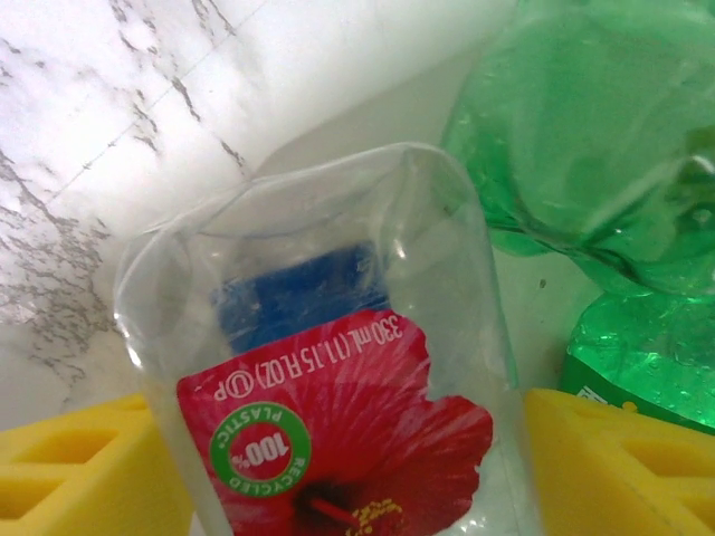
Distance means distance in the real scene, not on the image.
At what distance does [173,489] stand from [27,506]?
0.89 inches

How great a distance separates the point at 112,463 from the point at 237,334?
2.4cm

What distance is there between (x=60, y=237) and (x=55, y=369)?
2.9 cm

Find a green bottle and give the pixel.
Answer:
(603, 145)

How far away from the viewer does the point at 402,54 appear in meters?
0.103

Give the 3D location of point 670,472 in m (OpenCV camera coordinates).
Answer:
(0.048, 0.031, 0.066)

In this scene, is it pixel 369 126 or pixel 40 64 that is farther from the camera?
pixel 369 126

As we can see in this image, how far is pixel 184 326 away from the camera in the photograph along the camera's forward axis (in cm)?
6.7

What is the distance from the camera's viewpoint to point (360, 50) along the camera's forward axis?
0.100 meters

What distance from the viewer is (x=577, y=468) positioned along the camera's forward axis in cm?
6.6

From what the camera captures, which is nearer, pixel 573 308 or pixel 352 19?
pixel 352 19

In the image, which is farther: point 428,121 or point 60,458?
point 428,121

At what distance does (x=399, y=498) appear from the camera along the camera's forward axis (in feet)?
0.229

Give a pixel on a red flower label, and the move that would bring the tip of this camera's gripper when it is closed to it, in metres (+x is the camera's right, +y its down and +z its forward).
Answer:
[335,424], offset (-0.004, -0.006, -0.029)

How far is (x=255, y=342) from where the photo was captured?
0.066 m

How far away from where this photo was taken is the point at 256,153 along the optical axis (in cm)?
9.7

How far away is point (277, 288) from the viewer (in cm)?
6.8

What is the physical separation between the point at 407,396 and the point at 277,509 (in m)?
0.026

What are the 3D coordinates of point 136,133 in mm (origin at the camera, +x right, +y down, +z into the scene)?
(-45, -27, 89)
